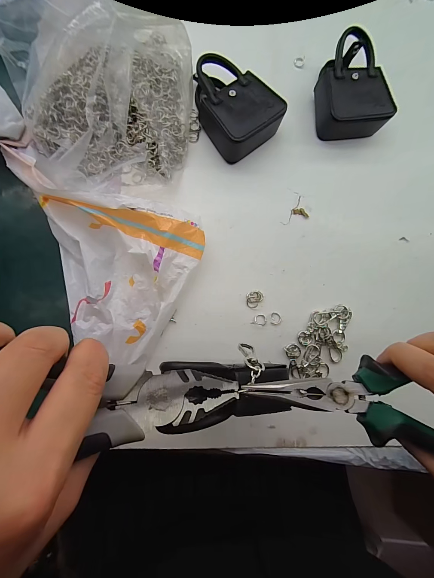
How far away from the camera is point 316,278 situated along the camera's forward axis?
28.3 centimetres

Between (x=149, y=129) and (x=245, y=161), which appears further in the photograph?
(x=245, y=161)

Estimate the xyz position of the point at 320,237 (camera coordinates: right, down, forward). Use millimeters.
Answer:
(115, -57, 289)

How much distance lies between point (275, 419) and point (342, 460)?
0.258 ft

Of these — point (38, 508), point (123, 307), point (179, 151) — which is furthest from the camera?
point (179, 151)

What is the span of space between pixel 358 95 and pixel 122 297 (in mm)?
325

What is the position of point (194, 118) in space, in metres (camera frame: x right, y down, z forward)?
(-0.025, -0.191, 0.292)

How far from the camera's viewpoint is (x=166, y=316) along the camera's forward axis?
25.1 cm

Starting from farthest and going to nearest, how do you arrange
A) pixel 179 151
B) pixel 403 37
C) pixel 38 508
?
1. pixel 403 37
2. pixel 179 151
3. pixel 38 508

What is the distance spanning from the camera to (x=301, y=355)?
26.8cm

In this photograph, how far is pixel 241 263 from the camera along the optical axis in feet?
0.912

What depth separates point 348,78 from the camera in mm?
280

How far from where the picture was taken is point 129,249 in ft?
0.799

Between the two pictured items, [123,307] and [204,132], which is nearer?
[123,307]

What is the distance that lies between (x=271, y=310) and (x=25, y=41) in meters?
0.371

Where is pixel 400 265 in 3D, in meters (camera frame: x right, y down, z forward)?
(0.212, -0.027, 0.300)

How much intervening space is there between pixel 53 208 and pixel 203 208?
14.5 cm

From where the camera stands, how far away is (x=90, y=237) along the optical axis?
24.8cm

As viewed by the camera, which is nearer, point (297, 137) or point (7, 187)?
point (7, 187)

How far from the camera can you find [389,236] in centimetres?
30.1

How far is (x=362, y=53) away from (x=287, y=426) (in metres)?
0.408

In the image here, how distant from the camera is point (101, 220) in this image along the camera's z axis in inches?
9.20
